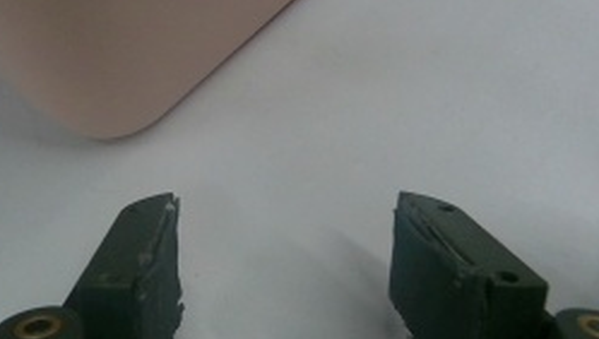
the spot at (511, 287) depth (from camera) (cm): 6.9
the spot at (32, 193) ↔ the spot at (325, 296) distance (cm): 8.2
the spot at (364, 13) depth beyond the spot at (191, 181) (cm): 3.0
